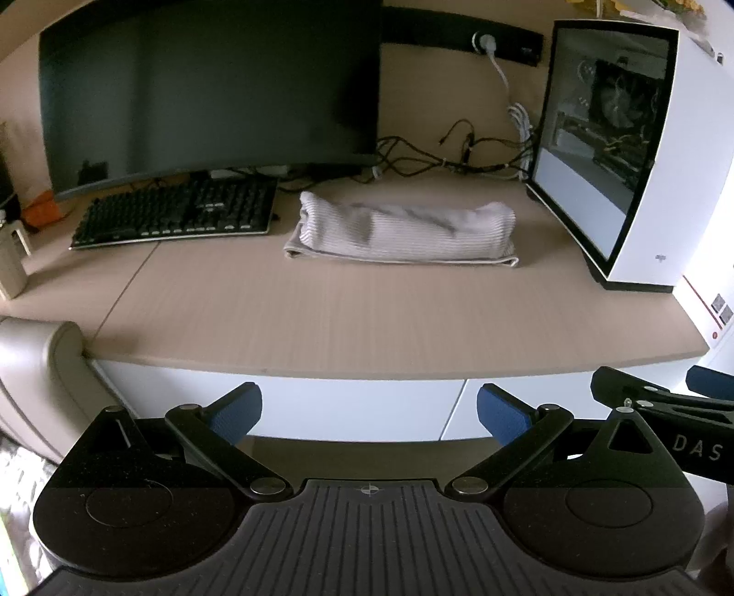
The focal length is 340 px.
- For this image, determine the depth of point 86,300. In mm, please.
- ~393 millimeters
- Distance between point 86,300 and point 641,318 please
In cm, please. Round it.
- ~84 centimeters
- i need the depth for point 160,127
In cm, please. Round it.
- ~46 centimeters
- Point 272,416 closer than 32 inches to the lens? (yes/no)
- yes
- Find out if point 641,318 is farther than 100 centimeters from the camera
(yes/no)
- no
